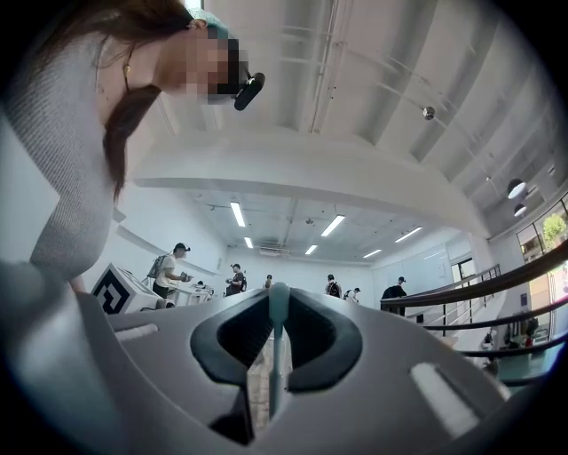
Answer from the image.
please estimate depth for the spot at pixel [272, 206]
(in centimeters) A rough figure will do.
I'd estimate 372cm.
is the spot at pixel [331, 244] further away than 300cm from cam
yes
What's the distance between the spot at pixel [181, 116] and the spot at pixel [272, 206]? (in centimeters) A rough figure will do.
About 289cm.
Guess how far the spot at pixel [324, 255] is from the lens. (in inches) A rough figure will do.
I'd estimate 231in.
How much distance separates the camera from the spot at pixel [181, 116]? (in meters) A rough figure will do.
Roughly 1.49m.
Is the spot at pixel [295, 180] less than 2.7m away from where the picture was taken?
yes
